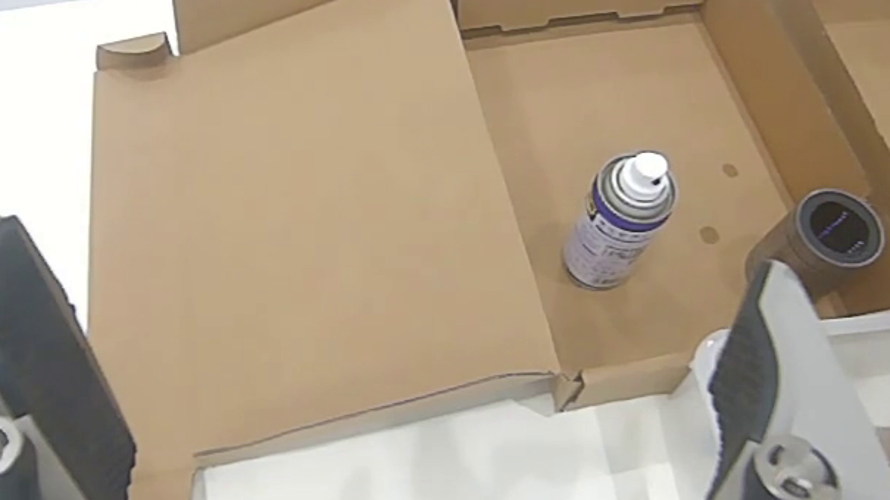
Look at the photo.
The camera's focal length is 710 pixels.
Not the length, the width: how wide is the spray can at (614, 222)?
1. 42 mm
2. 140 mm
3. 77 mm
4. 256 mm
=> 1
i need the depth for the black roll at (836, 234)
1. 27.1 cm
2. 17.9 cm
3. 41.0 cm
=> 3
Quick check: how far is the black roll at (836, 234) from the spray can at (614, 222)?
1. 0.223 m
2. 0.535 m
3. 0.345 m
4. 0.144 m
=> 4
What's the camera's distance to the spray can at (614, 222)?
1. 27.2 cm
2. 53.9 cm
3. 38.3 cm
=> 3
